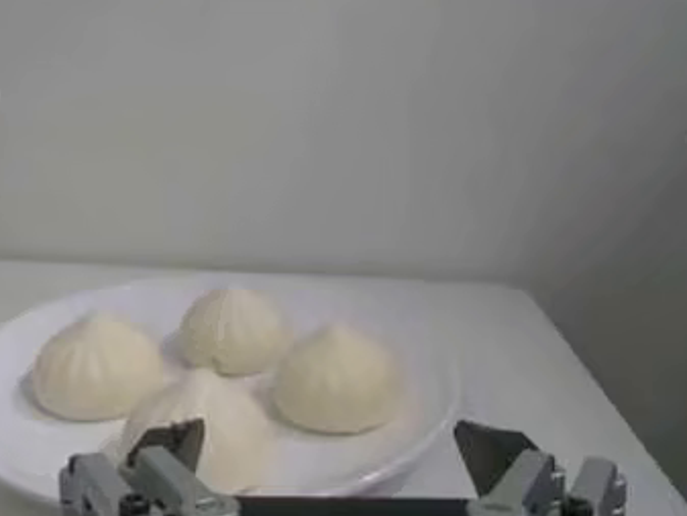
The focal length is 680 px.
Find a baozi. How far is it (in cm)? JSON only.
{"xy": [337, 378], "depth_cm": 38.4}
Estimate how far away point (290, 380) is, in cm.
39.8
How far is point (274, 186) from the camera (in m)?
0.66
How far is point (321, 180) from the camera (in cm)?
65.8
